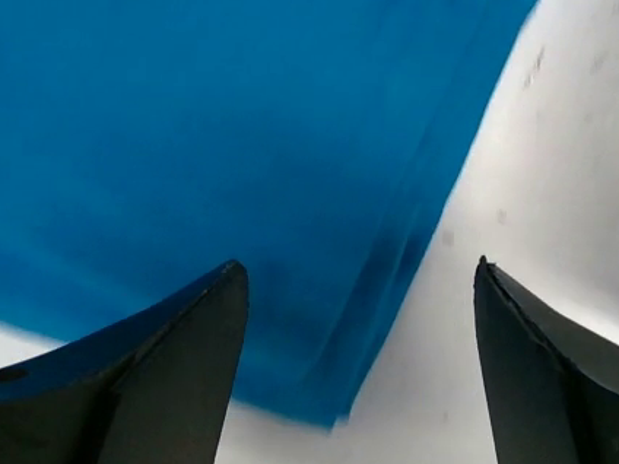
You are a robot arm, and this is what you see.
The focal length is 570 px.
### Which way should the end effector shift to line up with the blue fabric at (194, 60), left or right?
Left, judging by the image.

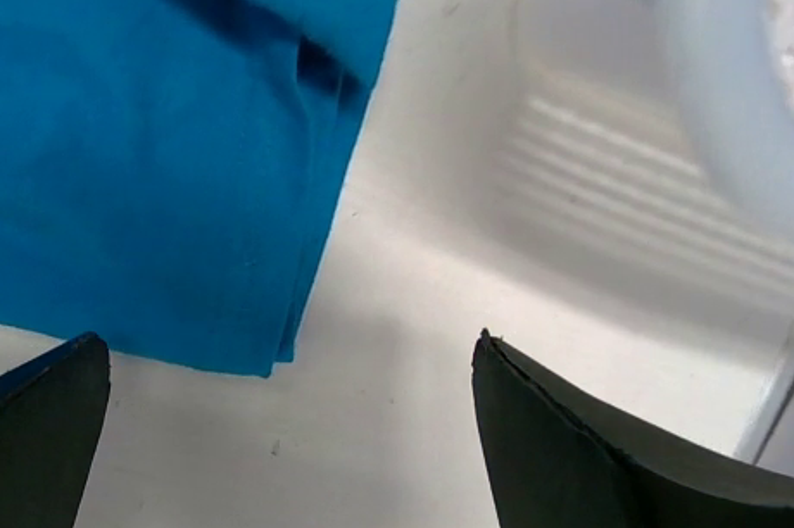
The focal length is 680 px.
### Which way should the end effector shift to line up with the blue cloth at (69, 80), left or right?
Left, judging by the image.

